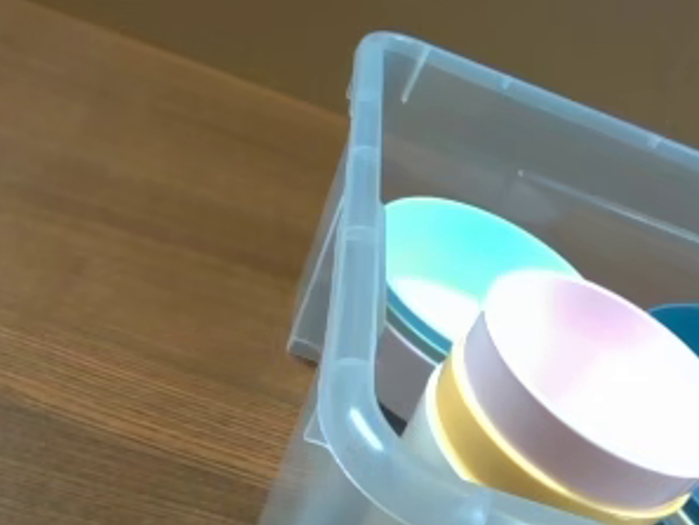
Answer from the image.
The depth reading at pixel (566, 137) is 38 centimetres.
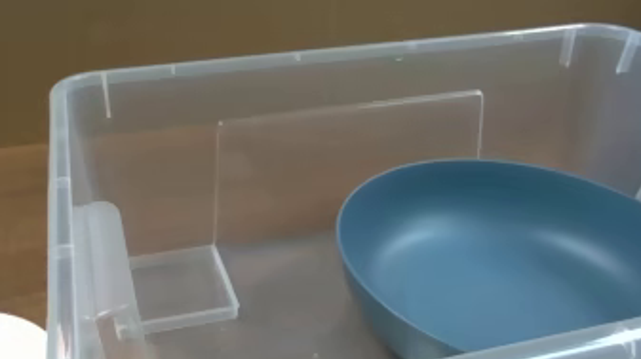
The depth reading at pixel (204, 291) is 39 centimetres.
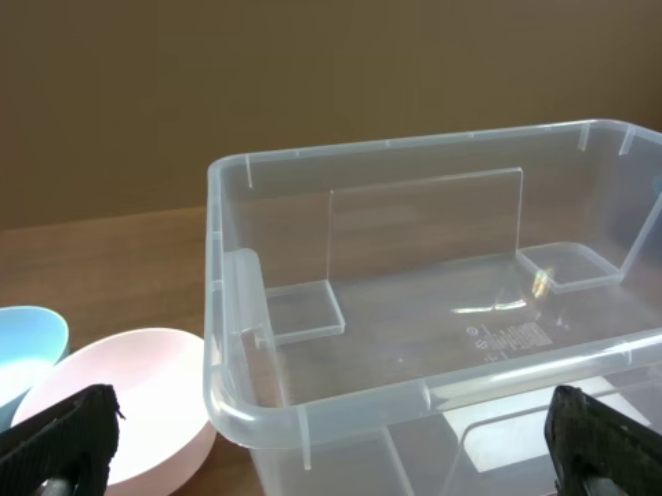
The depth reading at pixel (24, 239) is 55 centimetres.
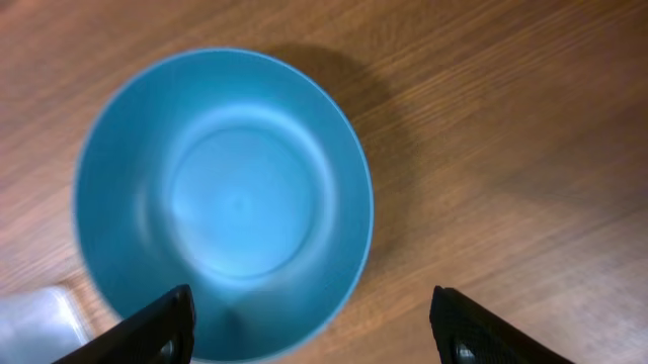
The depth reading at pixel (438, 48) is 24 centimetres.
